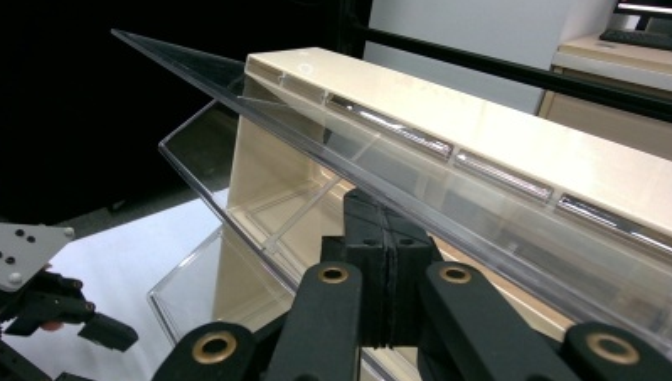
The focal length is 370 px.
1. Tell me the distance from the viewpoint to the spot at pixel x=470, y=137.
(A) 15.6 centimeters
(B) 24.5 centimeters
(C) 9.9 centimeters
A
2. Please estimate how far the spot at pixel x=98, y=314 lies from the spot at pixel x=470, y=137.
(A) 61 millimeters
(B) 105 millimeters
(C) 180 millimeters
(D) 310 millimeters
D
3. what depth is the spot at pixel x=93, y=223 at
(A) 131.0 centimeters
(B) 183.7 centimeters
A
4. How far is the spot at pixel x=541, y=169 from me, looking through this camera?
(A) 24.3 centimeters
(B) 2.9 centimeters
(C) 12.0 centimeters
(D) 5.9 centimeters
C
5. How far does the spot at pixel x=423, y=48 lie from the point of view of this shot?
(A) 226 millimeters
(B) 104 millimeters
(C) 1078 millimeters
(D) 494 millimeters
C
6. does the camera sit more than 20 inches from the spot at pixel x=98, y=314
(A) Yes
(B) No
B
